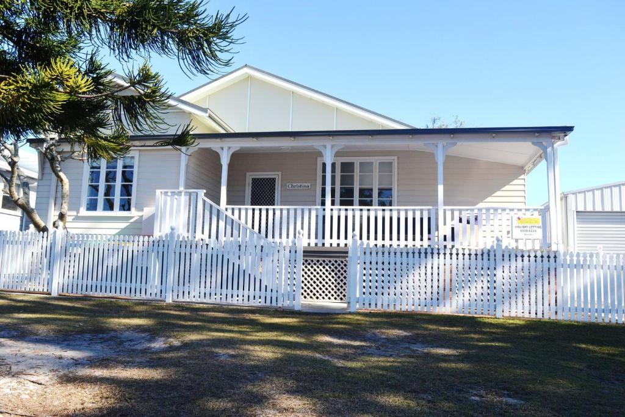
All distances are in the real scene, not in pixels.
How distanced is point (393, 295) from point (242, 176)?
352 inches

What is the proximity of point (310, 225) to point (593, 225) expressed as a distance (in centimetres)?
996

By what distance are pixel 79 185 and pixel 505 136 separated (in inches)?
514

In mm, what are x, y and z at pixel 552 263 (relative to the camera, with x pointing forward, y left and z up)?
(9852, -4699, -1075)

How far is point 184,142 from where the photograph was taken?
646 centimetres

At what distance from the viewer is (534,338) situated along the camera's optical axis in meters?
8.14

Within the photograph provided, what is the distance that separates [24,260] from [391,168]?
1095 centimetres

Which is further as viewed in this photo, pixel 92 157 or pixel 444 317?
pixel 444 317

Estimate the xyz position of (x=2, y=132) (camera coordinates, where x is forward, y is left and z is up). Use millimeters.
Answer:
(5867, 3610, 889)

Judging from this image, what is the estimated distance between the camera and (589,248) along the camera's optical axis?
16.9 metres

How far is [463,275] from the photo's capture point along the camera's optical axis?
33.8ft

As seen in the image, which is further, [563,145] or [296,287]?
[563,145]

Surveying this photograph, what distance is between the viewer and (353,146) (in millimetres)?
14953

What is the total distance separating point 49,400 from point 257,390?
1.81 m

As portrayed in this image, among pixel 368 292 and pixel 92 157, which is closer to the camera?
pixel 92 157

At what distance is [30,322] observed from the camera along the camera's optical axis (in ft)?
26.8

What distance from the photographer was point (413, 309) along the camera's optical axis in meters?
10.4

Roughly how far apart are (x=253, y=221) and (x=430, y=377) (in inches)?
439

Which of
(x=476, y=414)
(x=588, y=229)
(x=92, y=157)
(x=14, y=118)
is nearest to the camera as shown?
(x=476, y=414)

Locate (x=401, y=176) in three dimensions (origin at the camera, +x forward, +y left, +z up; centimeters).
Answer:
(1659, -295, 105)

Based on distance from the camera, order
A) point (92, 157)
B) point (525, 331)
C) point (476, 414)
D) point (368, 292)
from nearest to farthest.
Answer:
point (476, 414) < point (92, 157) < point (525, 331) < point (368, 292)

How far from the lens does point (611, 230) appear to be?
55.4ft

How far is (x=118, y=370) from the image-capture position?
5426mm
